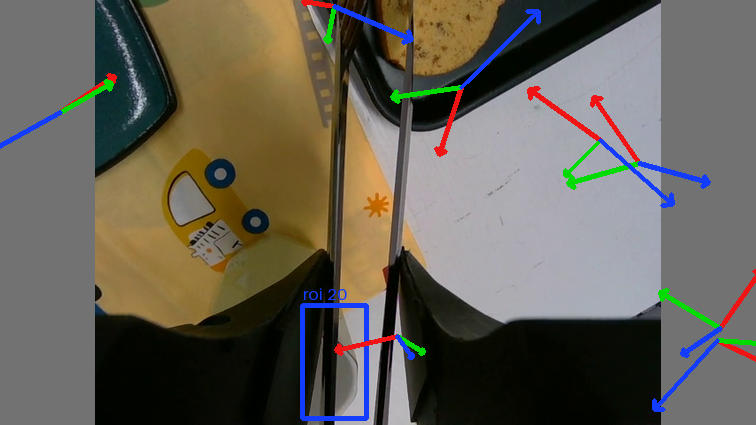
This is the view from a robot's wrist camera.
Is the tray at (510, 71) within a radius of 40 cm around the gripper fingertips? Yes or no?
yes
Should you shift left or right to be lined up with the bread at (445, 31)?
right
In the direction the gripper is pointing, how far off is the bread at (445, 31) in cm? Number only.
12.5
